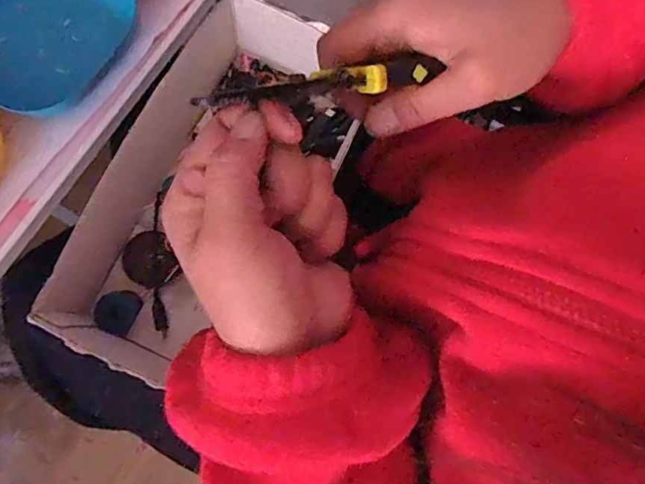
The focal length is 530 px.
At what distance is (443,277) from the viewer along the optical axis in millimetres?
239

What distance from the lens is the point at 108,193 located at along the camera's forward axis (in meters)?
0.43

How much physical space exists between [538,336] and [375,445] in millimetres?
75

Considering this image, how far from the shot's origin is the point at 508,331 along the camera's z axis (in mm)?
209

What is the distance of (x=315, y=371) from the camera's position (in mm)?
212

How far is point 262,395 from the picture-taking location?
0.21 metres

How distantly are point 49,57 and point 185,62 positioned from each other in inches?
4.08

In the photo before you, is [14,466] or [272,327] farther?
[14,466]

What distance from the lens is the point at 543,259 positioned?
0.21 meters

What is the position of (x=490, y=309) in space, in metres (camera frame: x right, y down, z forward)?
(0.068, 0.027, 0.215)

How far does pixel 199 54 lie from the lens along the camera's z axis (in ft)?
1.44

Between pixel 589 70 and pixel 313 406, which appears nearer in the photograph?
pixel 313 406

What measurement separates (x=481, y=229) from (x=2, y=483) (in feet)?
2.78

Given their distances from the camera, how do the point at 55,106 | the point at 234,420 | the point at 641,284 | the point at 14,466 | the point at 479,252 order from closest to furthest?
the point at 641,284, the point at 234,420, the point at 479,252, the point at 55,106, the point at 14,466

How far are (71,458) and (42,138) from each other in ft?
2.18

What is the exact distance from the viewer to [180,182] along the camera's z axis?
0.22m

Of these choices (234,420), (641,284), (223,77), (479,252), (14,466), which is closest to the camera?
(641,284)

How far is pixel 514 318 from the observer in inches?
8.18

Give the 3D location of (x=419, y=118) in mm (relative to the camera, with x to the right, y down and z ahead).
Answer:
(47, -60, 255)

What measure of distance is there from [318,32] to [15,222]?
26.3 centimetres

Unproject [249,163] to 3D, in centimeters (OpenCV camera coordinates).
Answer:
(-2.9, -3.1, 20.9)

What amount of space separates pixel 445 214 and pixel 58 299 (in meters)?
0.28
